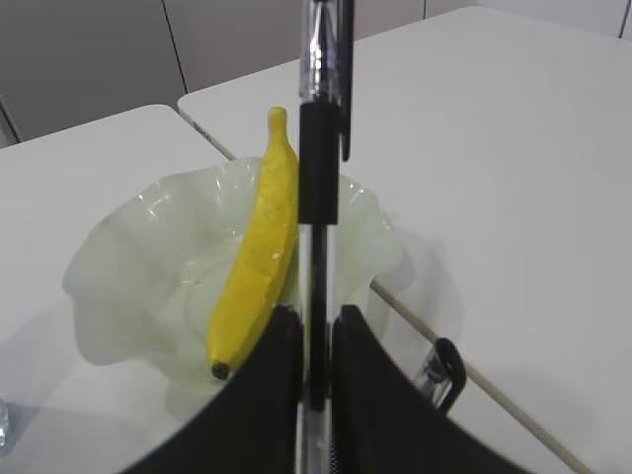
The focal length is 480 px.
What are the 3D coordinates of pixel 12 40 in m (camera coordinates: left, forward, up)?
(0.641, 1.021, 0.371)

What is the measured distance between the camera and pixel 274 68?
77.1 centimetres

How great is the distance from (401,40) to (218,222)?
0.559m

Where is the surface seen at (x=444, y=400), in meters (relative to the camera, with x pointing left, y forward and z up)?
(-0.039, 0.151, -0.057)

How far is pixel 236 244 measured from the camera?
1.370 feet

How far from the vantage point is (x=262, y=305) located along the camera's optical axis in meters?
0.319

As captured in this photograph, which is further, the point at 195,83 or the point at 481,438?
the point at 195,83

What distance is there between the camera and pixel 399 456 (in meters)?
0.062

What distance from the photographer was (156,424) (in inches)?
11.49

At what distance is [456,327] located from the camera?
1.090 ft

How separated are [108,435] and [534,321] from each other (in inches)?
10.97

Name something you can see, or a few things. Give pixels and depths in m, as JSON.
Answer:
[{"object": "pen", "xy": [318, 168], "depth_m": 0.101}]

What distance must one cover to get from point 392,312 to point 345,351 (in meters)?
0.265

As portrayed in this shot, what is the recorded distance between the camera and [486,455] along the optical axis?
62 mm

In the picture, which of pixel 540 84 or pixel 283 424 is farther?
pixel 540 84

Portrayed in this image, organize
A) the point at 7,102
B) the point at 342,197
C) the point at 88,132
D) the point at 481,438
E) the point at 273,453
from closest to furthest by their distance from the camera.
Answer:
the point at 273,453, the point at 481,438, the point at 342,197, the point at 88,132, the point at 7,102

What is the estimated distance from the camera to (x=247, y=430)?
69 millimetres

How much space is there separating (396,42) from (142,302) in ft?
2.109
